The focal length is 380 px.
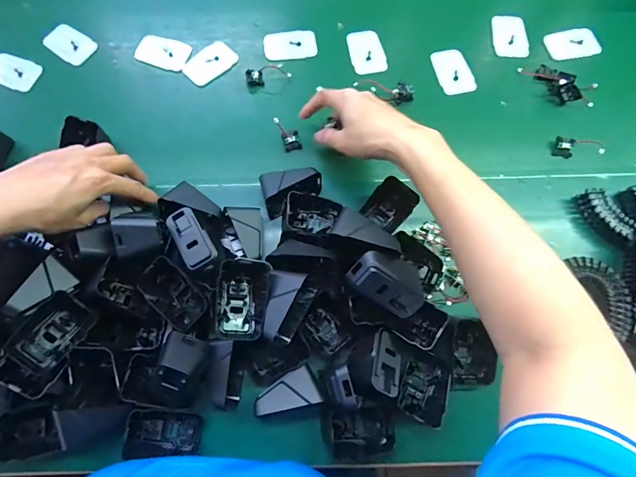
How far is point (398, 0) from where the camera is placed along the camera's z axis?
691 millimetres

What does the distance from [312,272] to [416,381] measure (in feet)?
0.51

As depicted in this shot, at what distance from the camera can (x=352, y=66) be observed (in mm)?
517

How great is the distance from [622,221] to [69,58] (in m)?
0.71

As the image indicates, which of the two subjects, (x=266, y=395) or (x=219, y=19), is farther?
(x=219, y=19)

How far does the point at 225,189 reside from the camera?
457mm

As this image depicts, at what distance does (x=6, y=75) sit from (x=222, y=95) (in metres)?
0.29

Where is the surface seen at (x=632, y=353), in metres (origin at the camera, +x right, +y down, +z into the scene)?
(0.311, 0.115, 0.410)

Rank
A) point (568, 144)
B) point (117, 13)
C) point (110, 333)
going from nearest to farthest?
point (110, 333) → point (568, 144) → point (117, 13)

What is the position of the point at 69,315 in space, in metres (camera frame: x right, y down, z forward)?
(-0.228, 0.071, 0.323)

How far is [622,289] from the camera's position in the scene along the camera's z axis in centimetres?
42.8

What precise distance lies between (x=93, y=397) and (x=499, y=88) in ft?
1.95

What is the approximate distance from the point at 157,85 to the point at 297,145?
213 mm

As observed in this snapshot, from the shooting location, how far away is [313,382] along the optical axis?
355mm

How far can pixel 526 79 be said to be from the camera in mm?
536

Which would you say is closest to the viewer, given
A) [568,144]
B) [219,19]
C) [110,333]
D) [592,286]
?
[110,333]

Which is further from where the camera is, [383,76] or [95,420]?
[383,76]

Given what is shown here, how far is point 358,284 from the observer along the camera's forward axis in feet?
1.13

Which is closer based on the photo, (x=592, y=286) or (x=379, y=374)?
(x=379, y=374)

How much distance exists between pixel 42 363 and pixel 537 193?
558 mm

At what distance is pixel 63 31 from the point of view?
48.6 cm

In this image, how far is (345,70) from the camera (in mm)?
514

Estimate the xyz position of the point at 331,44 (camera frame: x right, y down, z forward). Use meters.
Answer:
(0.016, -0.271, 0.530)
